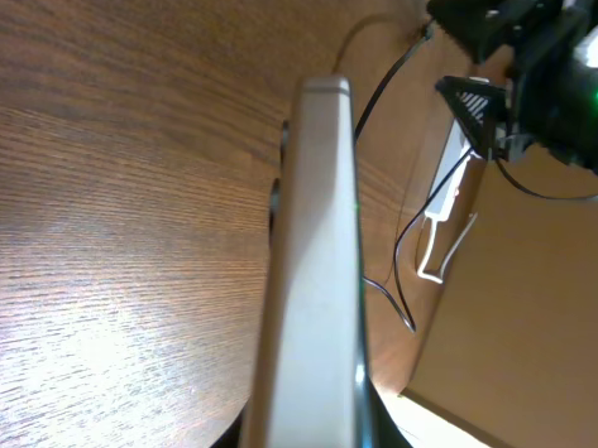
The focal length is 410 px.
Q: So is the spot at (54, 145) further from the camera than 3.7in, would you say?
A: Yes.
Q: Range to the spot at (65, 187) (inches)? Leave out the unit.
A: 6.1
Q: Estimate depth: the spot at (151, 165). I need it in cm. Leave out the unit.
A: 18.0
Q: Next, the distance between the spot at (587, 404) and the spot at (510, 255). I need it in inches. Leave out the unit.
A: 12.7
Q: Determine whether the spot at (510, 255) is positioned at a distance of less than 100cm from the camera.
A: Yes.
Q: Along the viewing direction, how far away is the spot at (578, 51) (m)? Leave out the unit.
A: 0.268
